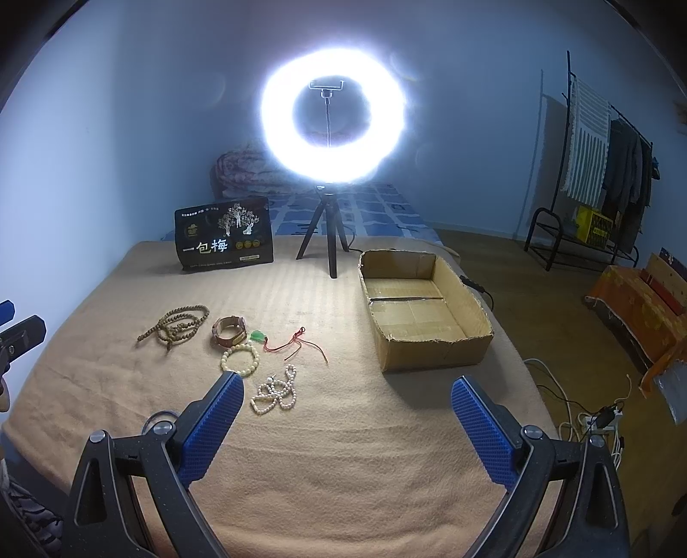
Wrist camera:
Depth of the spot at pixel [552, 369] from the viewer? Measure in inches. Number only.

29.8

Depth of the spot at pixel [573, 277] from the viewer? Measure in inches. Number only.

55.7

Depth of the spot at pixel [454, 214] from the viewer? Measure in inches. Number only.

72.6

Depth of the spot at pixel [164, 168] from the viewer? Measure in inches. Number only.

29.0

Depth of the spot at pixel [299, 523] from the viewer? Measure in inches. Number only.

7.3

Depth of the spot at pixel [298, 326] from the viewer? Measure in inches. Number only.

16.8

